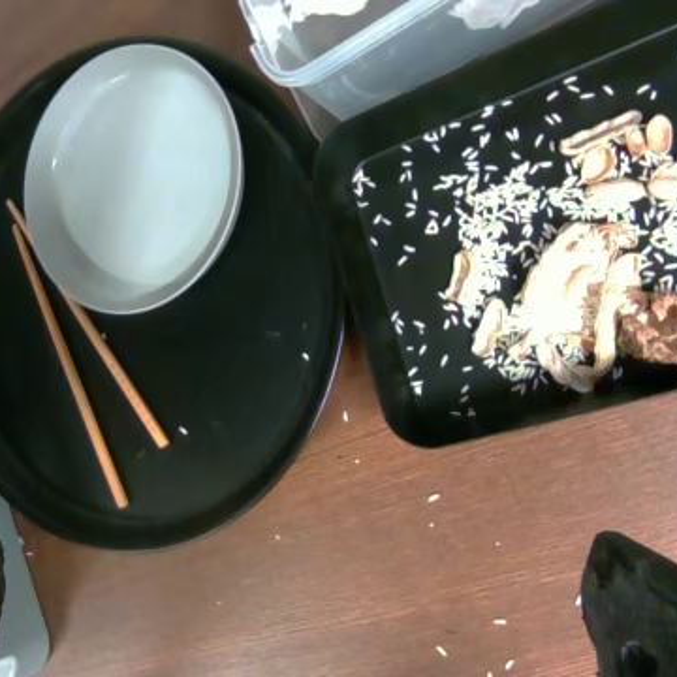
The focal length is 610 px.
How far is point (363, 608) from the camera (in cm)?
37.5
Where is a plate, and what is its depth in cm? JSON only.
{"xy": [134, 158], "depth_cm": 44.6}
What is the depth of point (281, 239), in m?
0.398
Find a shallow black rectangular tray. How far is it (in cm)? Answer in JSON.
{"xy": [615, 47], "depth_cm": 32.0}
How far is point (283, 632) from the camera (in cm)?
39.7
